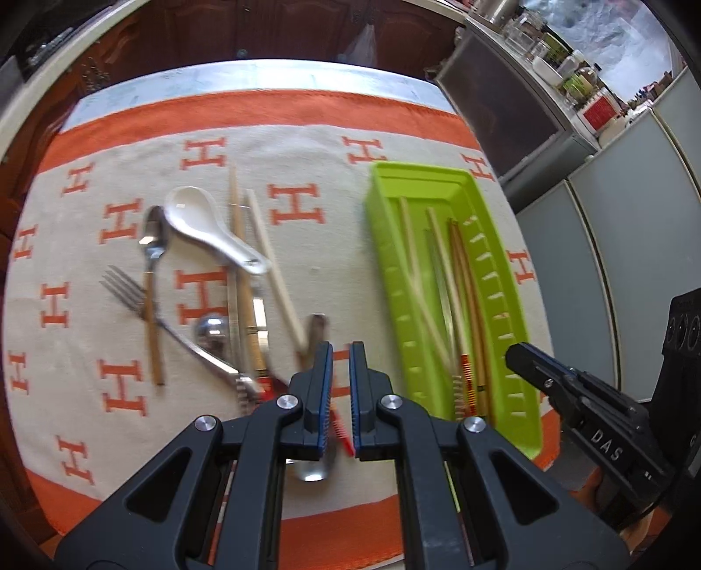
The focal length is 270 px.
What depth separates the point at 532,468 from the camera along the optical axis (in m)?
0.043

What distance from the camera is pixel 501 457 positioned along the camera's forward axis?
0.169 feet

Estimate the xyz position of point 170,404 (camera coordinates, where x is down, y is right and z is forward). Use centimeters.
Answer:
(9.7, -13.1, 15.7)

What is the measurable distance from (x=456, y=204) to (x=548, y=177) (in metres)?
0.547

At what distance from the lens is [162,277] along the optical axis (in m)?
0.185

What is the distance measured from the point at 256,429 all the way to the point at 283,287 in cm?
14.7

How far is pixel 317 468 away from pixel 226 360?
106mm

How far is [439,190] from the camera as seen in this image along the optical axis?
0.869ft

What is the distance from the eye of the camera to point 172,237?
0.196 m

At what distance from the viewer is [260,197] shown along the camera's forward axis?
22.9 cm

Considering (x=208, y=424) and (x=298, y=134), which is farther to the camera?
(x=298, y=134)

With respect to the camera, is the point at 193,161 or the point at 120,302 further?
the point at 193,161

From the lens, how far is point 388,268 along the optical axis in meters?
0.219

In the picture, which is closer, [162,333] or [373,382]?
[373,382]

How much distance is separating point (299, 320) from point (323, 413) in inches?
5.17

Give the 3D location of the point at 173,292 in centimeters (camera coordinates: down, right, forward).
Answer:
(1.3, -13.5, 18.4)

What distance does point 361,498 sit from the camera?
6.56 inches
